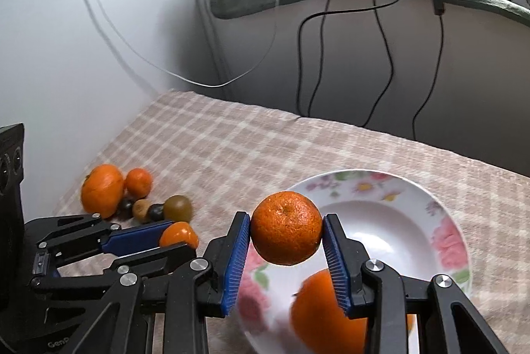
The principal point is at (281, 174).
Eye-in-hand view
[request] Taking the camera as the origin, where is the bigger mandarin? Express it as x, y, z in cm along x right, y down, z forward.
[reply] (0.2, 3.2, 10.9)
